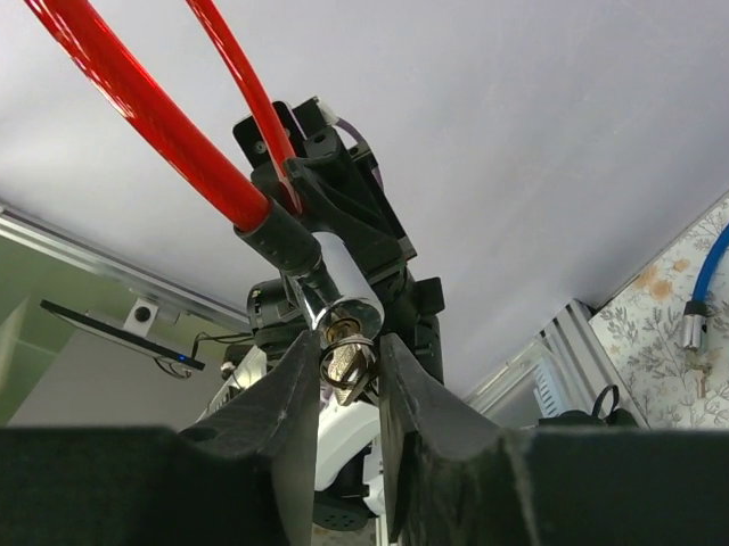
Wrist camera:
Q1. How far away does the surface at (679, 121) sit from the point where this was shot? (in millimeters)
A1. approx. 618 mm

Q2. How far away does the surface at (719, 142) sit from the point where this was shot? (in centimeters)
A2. approx. 63.4 cm

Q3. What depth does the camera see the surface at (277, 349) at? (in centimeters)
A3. approx. 36.4 cm

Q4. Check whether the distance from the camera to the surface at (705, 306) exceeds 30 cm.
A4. yes

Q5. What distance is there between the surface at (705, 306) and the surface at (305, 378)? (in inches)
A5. approx. 24.2 in

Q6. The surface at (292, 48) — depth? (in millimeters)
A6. approx. 563 mm

